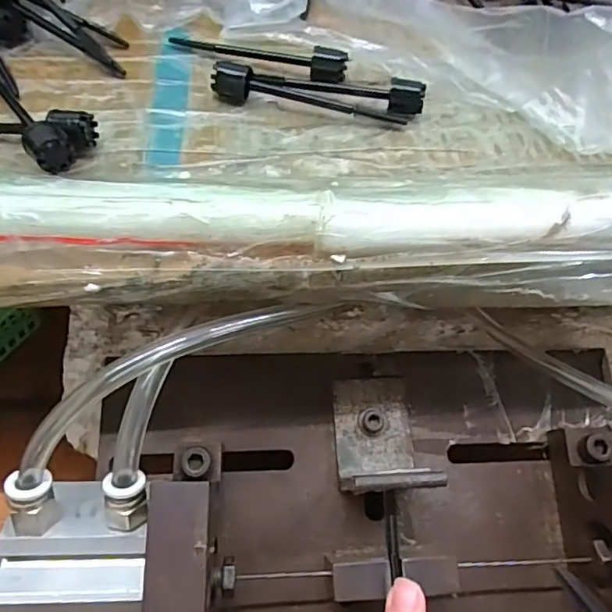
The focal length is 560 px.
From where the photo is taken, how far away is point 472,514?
0.26 m

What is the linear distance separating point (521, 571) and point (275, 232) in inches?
7.49

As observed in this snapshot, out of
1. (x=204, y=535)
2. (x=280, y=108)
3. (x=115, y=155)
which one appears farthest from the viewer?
(x=280, y=108)

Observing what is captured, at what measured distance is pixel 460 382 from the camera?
27.5cm

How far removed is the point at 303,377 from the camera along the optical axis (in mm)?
274

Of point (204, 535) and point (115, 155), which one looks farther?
point (115, 155)

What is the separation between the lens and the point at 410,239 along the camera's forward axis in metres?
0.20

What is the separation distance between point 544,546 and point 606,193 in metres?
0.16

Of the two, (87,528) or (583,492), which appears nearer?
(87,528)

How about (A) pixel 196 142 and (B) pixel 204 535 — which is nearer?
(B) pixel 204 535

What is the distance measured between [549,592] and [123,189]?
24.7 cm

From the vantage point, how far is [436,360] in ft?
0.91

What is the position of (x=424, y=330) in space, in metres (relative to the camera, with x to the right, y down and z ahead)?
(0.063, 0.013, 0.298)

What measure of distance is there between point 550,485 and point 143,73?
271 mm

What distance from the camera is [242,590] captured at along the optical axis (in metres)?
0.24

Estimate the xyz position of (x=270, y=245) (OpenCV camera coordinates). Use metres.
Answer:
(-0.012, -0.021, 0.194)

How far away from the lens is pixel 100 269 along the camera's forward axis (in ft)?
0.63

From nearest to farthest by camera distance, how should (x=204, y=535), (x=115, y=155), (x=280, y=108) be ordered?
(x=204, y=535)
(x=115, y=155)
(x=280, y=108)

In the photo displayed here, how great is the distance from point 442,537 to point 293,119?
199mm

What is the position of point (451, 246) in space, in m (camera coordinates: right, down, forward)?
(0.052, -0.021, 0.200)

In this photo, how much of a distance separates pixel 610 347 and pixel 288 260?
0.681 ft

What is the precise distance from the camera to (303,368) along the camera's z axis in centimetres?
27.6

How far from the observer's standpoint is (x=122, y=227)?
0.19 metres
